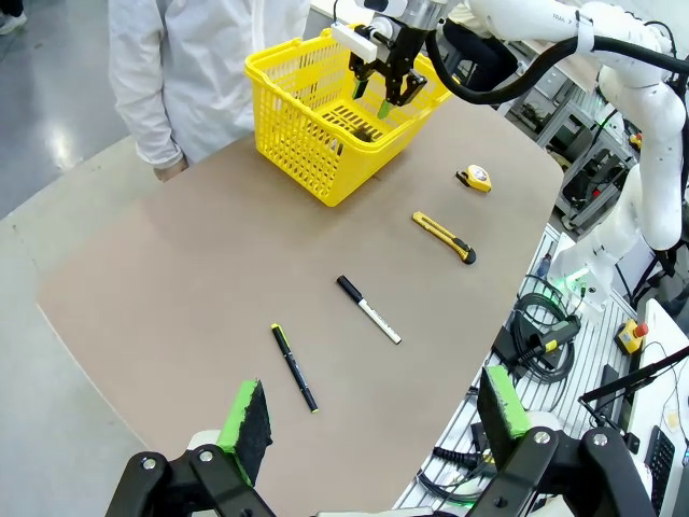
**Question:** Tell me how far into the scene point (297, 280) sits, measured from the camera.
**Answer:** 59.1 centimeters

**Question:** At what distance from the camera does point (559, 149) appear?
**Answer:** 280.1 centimeters

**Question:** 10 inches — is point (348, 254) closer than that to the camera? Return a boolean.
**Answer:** False

